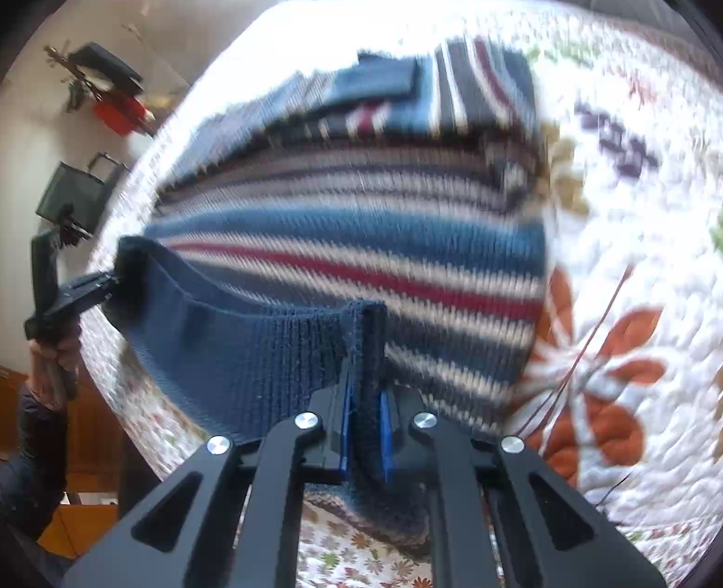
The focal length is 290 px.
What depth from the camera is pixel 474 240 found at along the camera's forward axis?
148 millimetres

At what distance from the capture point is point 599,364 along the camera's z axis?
0.356 ft

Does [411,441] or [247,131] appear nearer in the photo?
[411,441]

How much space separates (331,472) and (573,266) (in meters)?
0.159

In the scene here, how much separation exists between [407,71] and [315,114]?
10.7cm

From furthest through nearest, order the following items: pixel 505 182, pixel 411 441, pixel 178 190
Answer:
pixel 178 190 → pixel 505 182 → pixel 411 441

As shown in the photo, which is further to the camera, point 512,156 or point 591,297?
point 512,156

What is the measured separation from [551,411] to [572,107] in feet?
0.800

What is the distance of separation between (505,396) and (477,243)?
84 mm

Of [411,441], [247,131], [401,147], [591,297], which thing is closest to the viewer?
[411,441]

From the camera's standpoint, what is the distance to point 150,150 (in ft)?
2.064

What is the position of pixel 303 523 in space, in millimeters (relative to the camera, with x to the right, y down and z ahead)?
(-44, 169, 156)

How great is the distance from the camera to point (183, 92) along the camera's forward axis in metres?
1.719

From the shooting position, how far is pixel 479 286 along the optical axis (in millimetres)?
141

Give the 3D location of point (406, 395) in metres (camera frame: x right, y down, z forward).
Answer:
(0.015, 0.035, 0.092)

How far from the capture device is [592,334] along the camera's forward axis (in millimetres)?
115

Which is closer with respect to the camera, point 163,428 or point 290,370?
point 290,370

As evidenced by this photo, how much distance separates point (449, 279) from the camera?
0.492 ft

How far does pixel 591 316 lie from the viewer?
0.118 m

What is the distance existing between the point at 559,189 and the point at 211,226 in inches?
12.56

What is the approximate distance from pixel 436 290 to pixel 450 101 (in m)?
0.150

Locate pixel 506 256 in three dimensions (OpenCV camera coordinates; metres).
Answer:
(0.077, -0.021, 0.137)

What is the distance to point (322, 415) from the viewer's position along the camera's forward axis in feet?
0.267
